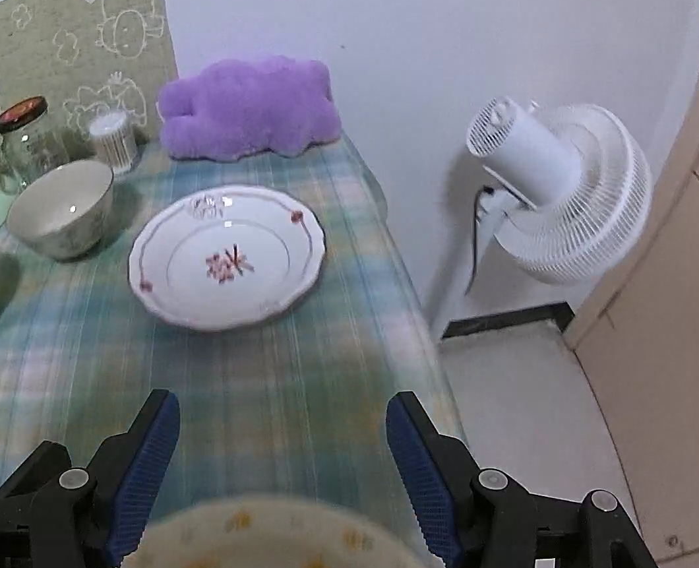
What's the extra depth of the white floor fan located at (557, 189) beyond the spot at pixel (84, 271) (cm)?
15.2 centimeters

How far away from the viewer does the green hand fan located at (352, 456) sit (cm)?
not in view

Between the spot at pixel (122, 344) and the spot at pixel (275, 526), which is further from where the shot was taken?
the spot at pixel (122, 344)

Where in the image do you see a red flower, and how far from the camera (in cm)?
(231, 260), 36.4 centimeters

